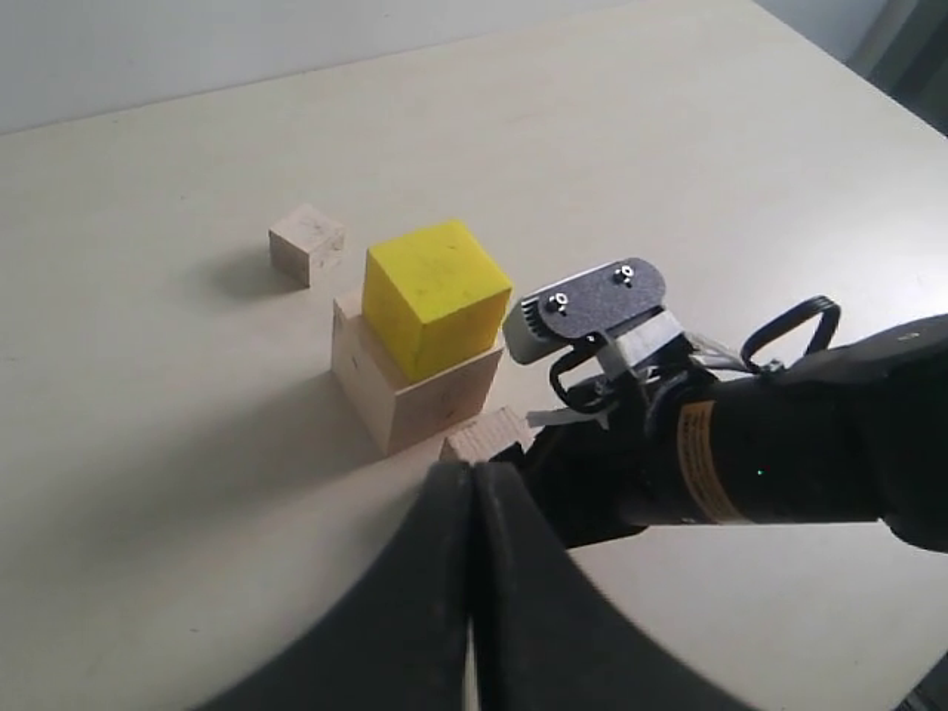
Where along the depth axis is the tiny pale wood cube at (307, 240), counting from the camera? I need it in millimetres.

537 mm

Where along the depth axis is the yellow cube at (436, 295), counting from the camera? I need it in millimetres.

395 mm

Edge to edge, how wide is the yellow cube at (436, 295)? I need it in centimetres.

8 cm

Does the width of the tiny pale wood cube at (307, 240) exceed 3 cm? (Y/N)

Y

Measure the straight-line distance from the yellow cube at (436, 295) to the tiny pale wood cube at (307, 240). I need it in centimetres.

18 cm

